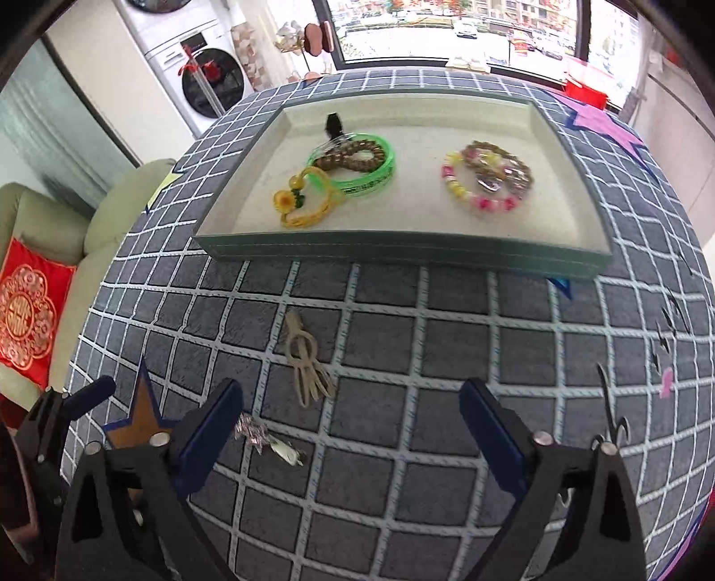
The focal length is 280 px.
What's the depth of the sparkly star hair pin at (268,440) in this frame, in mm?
134 millimetres

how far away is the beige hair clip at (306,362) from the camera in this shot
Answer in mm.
149 millimetres

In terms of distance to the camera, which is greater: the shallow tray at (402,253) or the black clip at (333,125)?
The black clip

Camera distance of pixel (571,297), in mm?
132 millimetres

